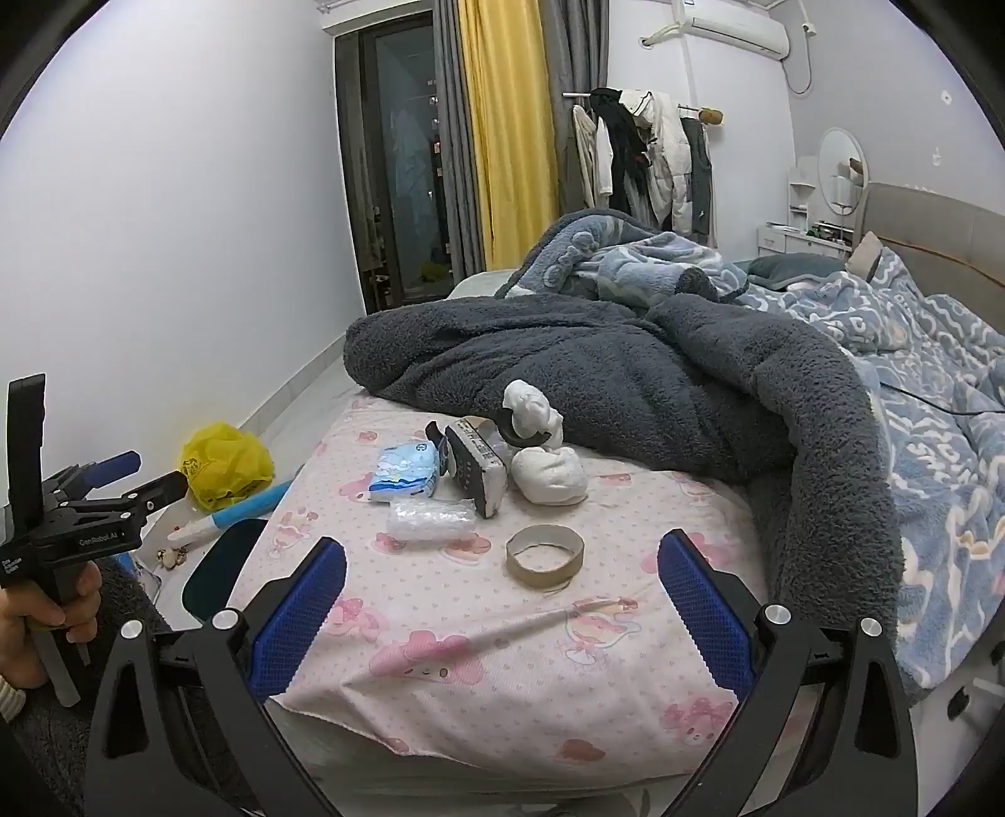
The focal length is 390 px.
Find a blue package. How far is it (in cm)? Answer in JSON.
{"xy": [406, 469], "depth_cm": 34.7}
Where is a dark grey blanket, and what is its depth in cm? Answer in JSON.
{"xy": [727, 393], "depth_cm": 32.3}
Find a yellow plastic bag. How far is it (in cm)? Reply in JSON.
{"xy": [225, 464], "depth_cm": 98.6}
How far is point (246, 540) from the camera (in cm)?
56.2
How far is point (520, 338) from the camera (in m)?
0.474
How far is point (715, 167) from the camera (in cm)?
167.5
